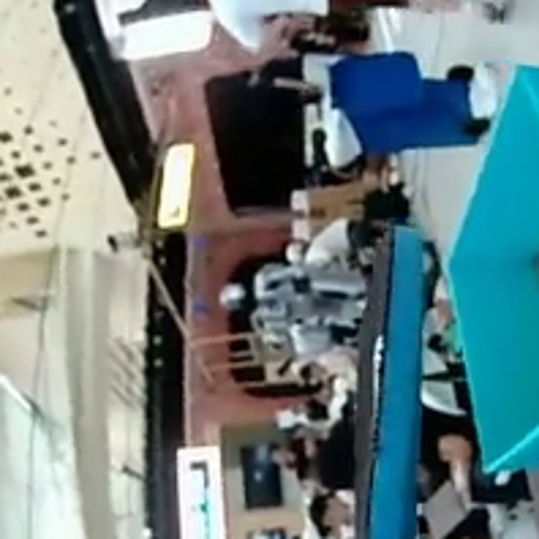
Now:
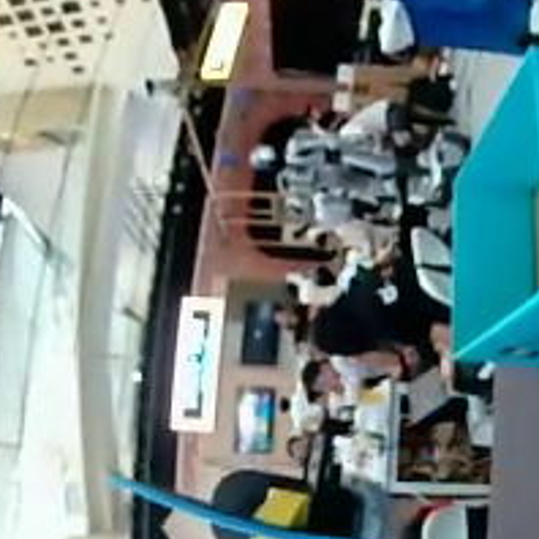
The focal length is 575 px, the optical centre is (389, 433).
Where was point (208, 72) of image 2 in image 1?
[165, 219]
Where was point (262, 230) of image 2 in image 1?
[245, 371]
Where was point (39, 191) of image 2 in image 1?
[20, 358]
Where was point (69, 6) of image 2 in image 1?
[23, 170]
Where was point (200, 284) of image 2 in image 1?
[192, 434]
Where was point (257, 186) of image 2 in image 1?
[233, 328]
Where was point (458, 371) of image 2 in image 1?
[474, 481]
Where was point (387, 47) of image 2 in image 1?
[336, 162]
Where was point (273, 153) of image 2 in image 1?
[243, 291]
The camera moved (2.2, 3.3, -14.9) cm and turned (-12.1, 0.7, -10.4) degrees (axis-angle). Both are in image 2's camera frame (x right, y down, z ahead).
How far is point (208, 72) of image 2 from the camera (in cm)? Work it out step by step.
In image 1: (165, 219)
Lens distortion: too large to triangulate
Depth by eye: about 516.8 cm
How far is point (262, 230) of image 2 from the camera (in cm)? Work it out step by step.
In image 1: (245, 371)
Lens distortion: too large to triangulate
Depth by eye: about 743.7 cm
